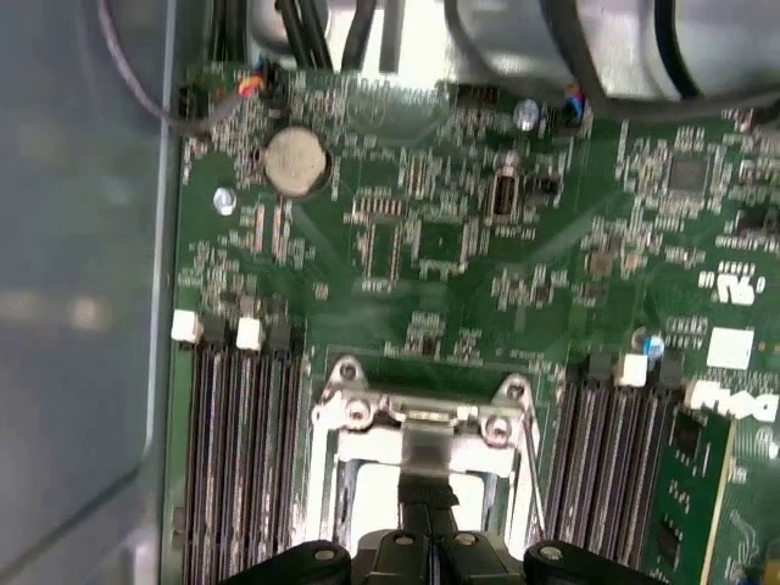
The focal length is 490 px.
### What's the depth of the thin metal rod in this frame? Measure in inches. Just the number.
6.3

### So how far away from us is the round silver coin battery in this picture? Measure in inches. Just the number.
6.0

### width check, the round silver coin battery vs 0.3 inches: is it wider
yes

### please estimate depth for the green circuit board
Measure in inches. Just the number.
6.2

